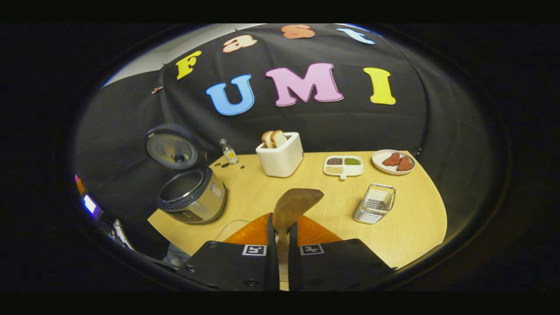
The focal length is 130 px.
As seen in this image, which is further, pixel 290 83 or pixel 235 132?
pixel 235 132

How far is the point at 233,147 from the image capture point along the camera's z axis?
92.5 centimetres

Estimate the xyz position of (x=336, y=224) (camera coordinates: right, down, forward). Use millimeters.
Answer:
(152, 174, 302)

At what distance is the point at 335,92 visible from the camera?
0.502m

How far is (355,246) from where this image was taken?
0.061 metres

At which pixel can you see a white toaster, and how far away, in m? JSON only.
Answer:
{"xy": [281, 153], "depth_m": 0.473}

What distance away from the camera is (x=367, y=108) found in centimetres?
49.7

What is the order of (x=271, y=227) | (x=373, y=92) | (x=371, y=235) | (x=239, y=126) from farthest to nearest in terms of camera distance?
(x=239, y=126)
(x=373, y=92)
(x=371, y=235)
(x=271, y=227)

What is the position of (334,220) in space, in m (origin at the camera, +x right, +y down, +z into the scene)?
(0.149, 0.164, 0.318)

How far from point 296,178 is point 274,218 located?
42.1 cm

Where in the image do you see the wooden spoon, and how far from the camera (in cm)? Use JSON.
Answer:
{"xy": [295, 203], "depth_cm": 11.5}

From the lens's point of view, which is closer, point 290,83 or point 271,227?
point 271,227

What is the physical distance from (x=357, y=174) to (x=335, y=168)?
103 mm

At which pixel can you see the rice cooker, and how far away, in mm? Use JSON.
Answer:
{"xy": [192, 197], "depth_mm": 304}

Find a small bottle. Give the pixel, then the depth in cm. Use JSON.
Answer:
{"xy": [228, 152], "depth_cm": 71.3}

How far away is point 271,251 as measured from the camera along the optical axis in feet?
0.240

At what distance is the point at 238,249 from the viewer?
0.220 ft

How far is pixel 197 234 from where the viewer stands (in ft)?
1.110

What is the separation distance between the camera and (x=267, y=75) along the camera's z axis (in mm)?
523

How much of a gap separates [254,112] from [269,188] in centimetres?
51.3

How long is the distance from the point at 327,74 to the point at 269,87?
32.2 cm

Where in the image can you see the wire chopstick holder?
[375, 203]
